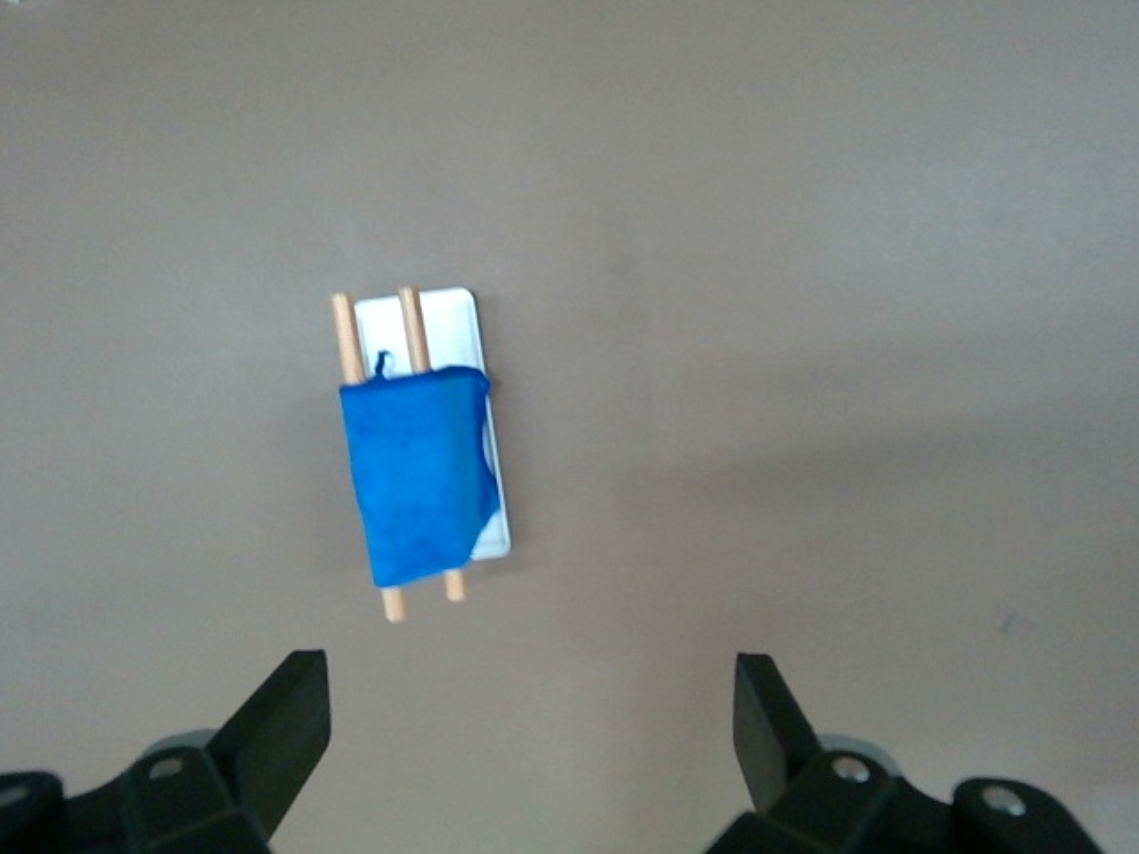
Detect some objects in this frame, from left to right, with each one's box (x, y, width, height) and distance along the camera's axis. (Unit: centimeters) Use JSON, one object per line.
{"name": "wooden stick", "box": [333, 294, 73, 329], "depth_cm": 48.3}
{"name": "blue cloth", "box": [340, 367, 158, 220], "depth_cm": 51.2}
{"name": "white plastic tray", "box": [354, 288, 157, 272], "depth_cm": 60.4}
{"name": "wooden stick", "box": [399, 286, 67, 315], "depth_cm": 49.7}

